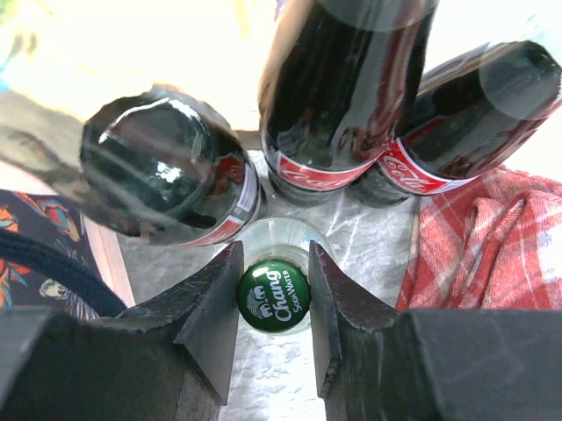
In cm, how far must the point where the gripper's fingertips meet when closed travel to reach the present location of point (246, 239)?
2.7

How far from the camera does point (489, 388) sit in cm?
2.9

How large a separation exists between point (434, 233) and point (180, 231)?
0.23 meters

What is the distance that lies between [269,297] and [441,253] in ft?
0.69

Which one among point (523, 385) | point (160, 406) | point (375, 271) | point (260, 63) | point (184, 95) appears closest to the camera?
point (523, 385)

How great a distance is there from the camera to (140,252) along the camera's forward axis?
30.5 centimetres

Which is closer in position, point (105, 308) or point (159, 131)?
point (159, 131)

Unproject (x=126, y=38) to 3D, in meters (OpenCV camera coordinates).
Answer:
(-0.148, -0.158, 0.316)

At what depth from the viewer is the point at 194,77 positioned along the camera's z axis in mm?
314

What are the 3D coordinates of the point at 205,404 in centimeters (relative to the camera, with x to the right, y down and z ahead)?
(-2.1, 4.9, 8.6)

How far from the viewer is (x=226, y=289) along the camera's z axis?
111 millimetres

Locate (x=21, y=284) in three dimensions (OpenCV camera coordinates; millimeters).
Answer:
(-131, 37, 168)

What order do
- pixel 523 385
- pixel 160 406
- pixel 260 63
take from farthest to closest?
pixel 260 63
pixel 160 406
pixel 523 385

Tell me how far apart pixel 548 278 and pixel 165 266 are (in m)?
0.32

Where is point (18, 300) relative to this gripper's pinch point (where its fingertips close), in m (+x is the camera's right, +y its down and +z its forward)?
(-0.122, 0.025, 0.012)

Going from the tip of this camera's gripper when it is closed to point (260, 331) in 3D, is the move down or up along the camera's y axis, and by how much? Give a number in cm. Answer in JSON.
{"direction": "down", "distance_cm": 2.6}

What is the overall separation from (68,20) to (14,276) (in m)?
0.27

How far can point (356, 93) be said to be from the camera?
95 millimetres

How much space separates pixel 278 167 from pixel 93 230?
0.664 feet

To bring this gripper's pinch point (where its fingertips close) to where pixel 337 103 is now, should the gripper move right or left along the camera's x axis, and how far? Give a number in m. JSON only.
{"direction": "right", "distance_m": 0.020}

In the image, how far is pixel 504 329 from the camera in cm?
3.2

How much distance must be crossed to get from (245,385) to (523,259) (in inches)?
9.89

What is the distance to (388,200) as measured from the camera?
268mm

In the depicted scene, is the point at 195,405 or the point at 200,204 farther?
the point at 200,204

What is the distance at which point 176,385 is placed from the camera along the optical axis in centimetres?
6.6

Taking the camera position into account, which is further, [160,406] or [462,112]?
[462,112]

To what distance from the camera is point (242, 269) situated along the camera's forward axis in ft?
0.47
